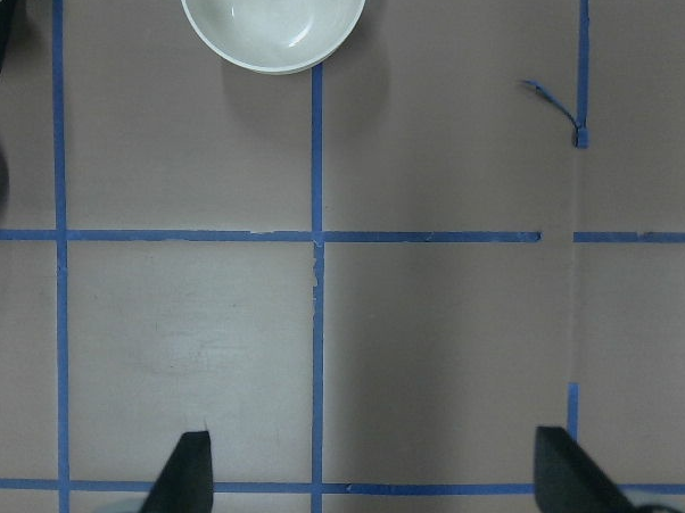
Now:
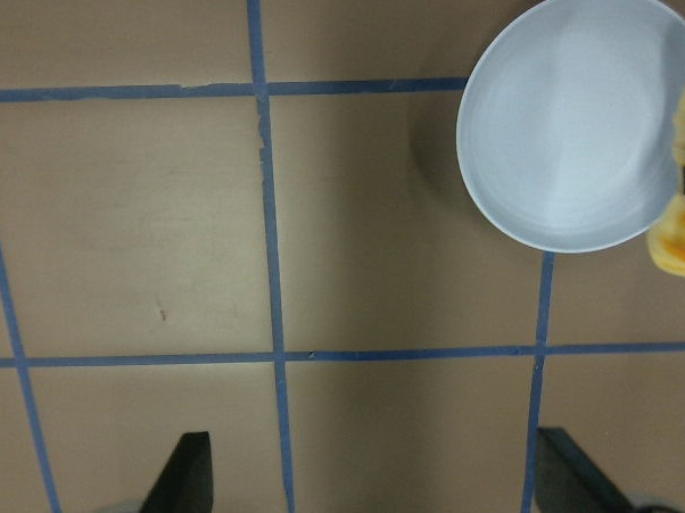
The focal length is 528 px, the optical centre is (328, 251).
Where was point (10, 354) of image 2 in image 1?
[56, 476]
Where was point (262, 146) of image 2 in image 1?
[315, 284]
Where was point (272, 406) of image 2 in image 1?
out of view
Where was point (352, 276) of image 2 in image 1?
[391, 408]
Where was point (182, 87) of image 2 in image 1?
[251, 233]
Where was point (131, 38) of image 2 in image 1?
[212, 192]
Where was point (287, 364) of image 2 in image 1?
[323, 497]
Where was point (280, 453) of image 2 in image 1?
out of view
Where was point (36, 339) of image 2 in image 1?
[84, 461]
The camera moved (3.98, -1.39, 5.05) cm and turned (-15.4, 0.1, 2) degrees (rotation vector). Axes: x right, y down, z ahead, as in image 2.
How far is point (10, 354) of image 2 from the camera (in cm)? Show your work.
Match in image 1: (56, 476)
Lens distortion: small
Corrected for the turn = (56, 476) rotated by (15.4, -0.1, -2) degrees = (80, 331)
Parallax in x = 80 - 10 = 70 px
Pixels from centre = 80 - 328 = -248 px
Depth = (focal length * move right - pixels from centre * move ahead) / parallax = (528 * 3.98 - (-248) * 5.05) / 70 = (2101.44 - (-1252.4)) / 70 = 3353.84 / 70 = 47.9 cm
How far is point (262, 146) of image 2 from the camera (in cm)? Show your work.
Match in image 1: (315, 284)
Lens distortion: small
Corrected for the turn = (315, 284) rotated by (15.4, -0.1, -2) degrees = (312, 141)
Parallax in x = 312 - 262 = 50 px
Pixels from centre = 312 - 328 = -16 px
Depth = (focal length * move right - pixels from centre * move ahead) / parallax = (528 * 3.98 - (-16) * 5.05) / 50 = (2101.44 - (-80.8)) / 50 = 2182.24 / 50 = 43.6 cm
